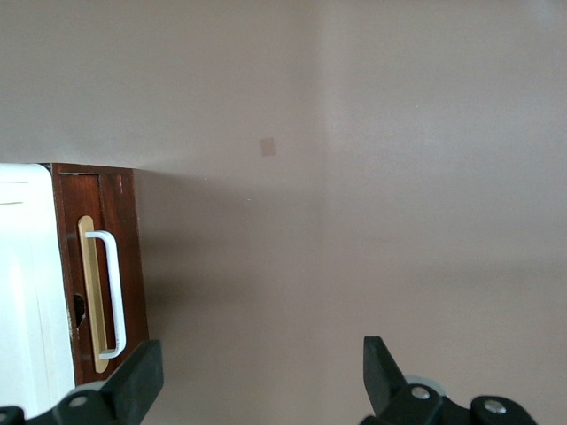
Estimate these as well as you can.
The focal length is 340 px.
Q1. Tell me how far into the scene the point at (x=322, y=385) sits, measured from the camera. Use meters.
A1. It's 0.630 meters away.

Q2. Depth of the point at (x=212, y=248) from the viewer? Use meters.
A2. Somewhere near 0.595 meters.

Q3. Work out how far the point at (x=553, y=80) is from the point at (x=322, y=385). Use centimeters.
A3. About 65.5 centimeters, straight-line.

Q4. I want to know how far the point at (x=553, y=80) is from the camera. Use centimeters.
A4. That's 56.3 centimeters.

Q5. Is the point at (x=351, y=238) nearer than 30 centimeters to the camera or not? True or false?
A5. false

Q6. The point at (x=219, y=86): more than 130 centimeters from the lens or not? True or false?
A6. false

